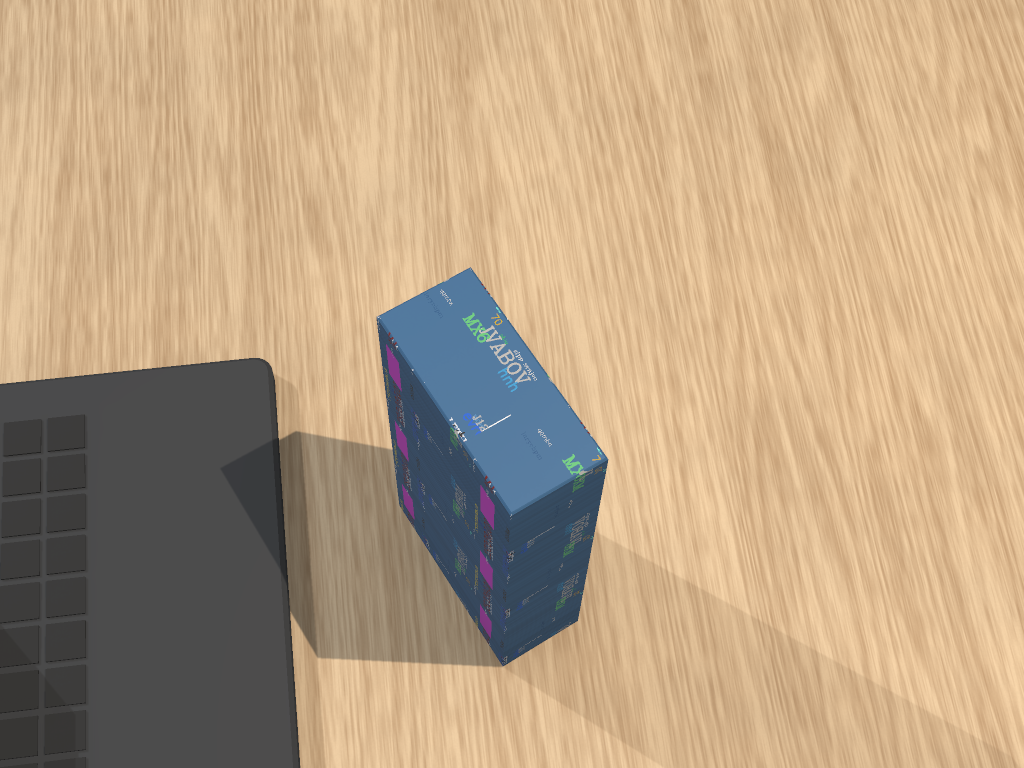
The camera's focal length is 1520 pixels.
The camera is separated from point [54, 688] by 61.7 cm.
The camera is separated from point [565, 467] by 49.2 cm.
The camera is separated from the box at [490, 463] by 49.2 cm.
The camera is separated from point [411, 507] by 64.3 cm.
